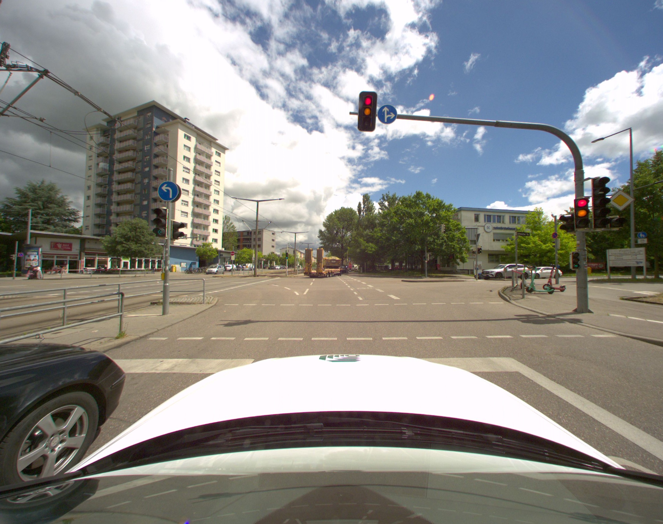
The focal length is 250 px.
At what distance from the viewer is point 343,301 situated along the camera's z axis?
9.96 m

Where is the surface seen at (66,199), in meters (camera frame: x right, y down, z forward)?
(-60.07, -13.31, 55.30)

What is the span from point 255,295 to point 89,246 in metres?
49.6

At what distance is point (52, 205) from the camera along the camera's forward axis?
5401 cm

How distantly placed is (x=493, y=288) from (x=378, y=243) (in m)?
28.1

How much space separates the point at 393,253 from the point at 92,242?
51.2 m

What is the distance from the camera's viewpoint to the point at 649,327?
5.25 m

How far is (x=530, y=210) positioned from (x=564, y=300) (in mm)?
37897

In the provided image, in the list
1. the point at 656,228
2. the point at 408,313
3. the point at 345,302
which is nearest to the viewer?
the point at 408,313

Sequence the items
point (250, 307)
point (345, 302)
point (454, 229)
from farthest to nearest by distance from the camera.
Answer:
point (454, 229) > point (345, 302) > point (250, 307)

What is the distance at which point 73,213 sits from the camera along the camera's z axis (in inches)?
2345

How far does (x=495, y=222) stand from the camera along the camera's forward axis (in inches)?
1594

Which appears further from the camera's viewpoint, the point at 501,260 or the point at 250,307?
the point at 501,260

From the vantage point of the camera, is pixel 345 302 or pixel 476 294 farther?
pixel 476 294

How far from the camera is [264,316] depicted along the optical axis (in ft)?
23.3

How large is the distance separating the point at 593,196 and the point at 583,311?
309cm

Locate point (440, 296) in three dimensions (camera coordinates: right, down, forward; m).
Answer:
(4.55, 1.56, 10.83)

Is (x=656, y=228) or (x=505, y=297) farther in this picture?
(x=656, y=228)

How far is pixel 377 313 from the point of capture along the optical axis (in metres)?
7.50

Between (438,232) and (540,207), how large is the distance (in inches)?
776

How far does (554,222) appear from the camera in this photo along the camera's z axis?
3652cm

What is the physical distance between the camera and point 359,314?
7367 mm

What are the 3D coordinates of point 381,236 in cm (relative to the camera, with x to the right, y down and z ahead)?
(790, -419, 4309)
